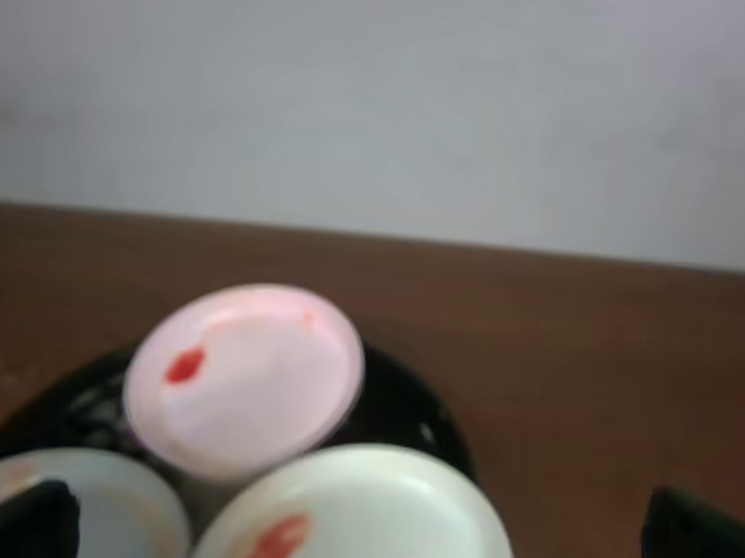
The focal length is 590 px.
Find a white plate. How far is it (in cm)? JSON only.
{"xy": [358, 542], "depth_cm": 36.8}
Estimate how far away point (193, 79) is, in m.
0.647
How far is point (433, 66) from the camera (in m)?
0.575
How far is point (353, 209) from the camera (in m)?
0.692
